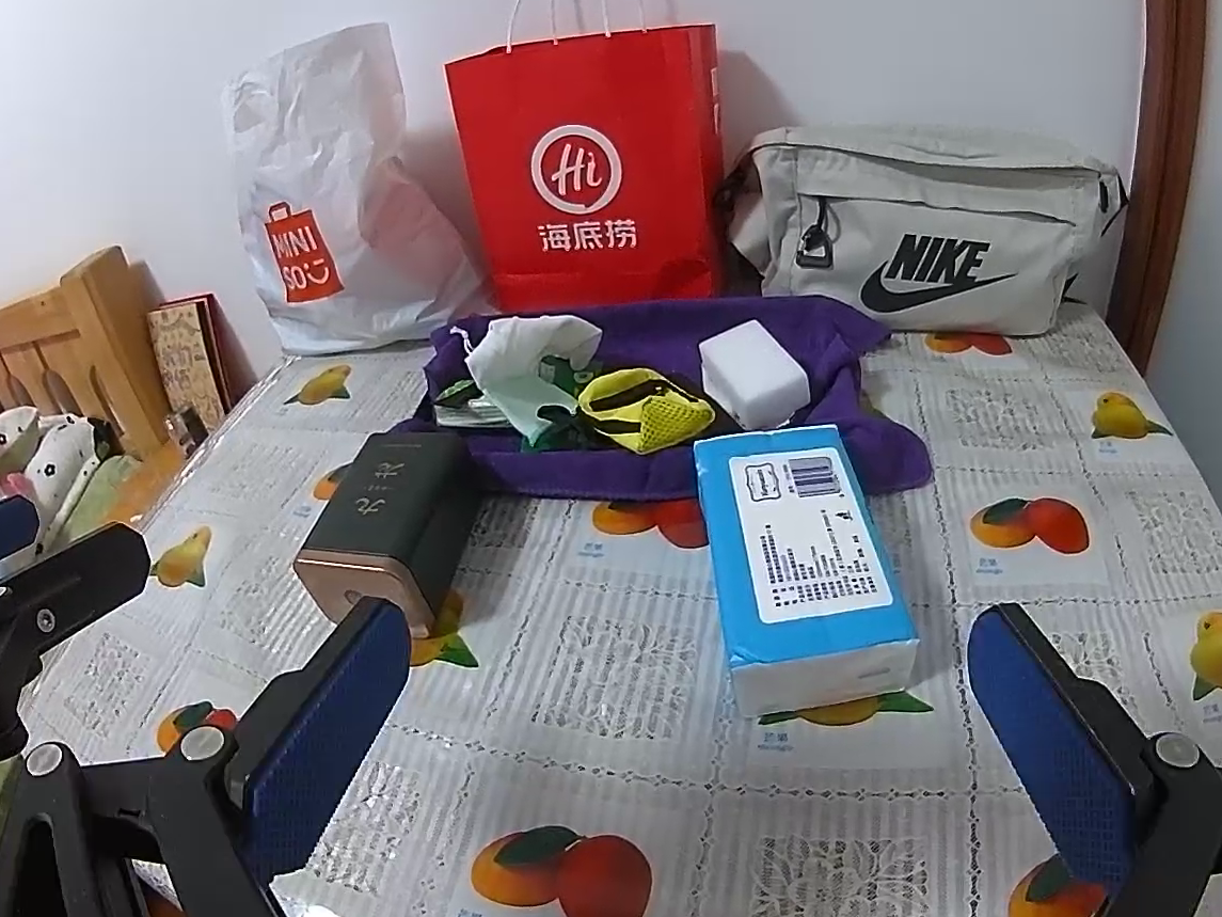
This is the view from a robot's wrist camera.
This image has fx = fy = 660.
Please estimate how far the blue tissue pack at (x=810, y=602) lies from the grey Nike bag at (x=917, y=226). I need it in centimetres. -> Straight line: 37.6 centimetres.
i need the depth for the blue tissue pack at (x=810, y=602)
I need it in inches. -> 11.6 inches from the camera.
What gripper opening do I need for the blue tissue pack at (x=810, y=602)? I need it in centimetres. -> Close to 8.6 centimetres.
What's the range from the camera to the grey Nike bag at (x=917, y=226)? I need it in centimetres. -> The depth is 53.4 centimetres.
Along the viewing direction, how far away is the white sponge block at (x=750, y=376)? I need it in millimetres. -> 451 millimetres, roughly.
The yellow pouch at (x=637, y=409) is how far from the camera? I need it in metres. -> Roughly 0.425 metres.
